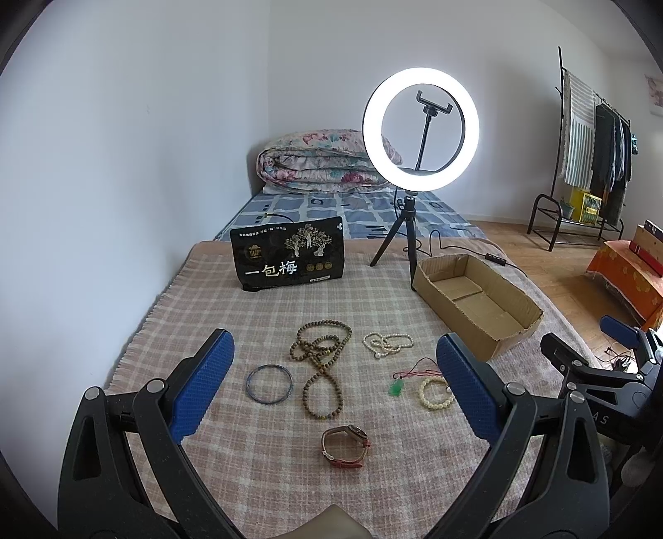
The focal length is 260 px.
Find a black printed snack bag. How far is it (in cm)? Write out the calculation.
Location: (288, 253)
Edges: (234, 261), (343, 246)
Apparent size = sqrt((343 - 234)^2 + (261 - 246)^2) = 110 px
Physical size ≈ 23.5 cm
Depth = focal length * physical size / apparent size = 260 * 23.5 / 110 = 55.5 cm
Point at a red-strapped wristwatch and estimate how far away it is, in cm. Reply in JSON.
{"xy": [346, 446], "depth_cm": 25.9}
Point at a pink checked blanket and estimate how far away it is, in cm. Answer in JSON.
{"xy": [257, 307], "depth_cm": 49.2}
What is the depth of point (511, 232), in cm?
171.4
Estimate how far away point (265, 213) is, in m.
1.030
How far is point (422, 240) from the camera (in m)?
0.760
